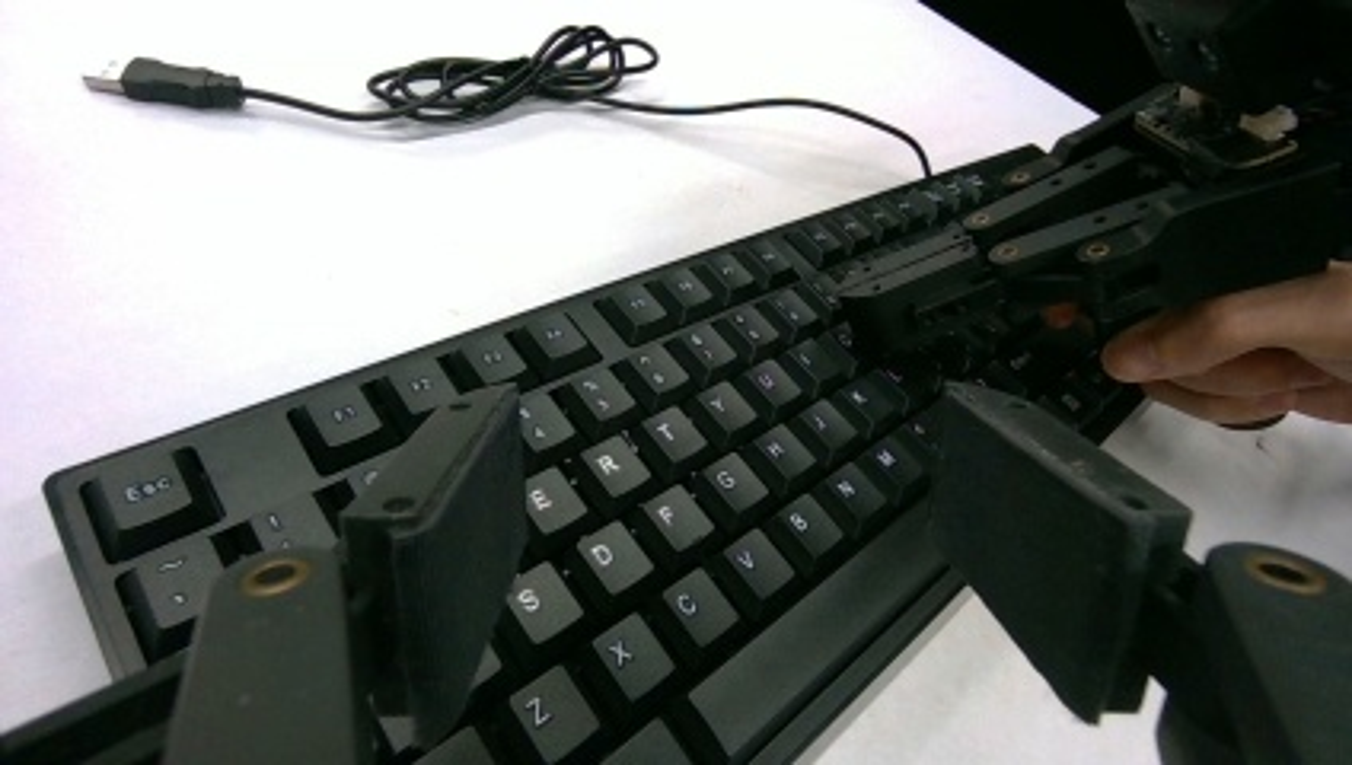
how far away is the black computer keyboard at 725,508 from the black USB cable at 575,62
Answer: 23.3 centimeters
